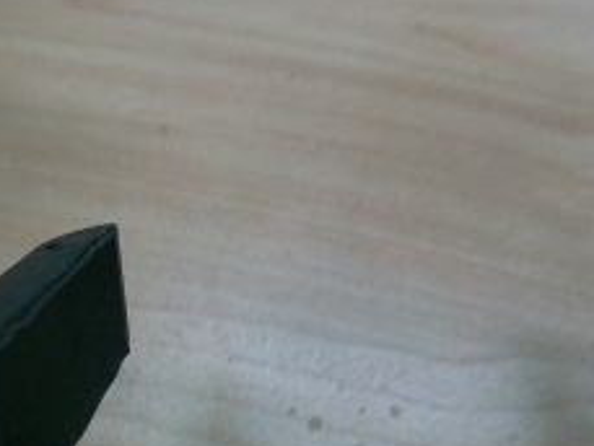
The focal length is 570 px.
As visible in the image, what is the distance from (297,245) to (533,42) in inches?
3.64

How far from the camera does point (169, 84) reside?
0.169 meters

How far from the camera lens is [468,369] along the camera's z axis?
119mm

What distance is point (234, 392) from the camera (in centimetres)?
12.3

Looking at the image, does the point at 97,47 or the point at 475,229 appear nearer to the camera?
the point at 475,229

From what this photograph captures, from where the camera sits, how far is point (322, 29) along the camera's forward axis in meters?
0.172

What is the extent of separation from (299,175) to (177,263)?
0.125 feet

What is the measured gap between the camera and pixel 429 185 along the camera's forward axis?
141 millimetres

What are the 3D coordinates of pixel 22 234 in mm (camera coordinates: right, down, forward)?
(-72, 3, 149)

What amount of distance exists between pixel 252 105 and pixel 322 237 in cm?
4.8

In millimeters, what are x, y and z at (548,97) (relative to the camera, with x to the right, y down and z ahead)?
(69, -34, 150)

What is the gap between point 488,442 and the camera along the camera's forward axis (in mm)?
112

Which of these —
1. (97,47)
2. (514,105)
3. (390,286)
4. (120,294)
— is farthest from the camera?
(97,47)

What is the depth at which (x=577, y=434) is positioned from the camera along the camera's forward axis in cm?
11.0

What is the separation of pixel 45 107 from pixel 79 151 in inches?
0.88

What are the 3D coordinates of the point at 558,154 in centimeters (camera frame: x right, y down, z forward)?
(6.7, -1.8, 14.1)

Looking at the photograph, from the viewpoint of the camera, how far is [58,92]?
173mm

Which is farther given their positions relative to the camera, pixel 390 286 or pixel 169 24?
pixel 169 24

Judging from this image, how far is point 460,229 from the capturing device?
0.135 meters

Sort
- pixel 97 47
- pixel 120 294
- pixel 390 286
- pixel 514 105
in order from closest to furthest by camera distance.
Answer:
pixel 120 294, pixel 390 286, pixel 514 105, pixel 97 47

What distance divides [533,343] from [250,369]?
62 millimetres
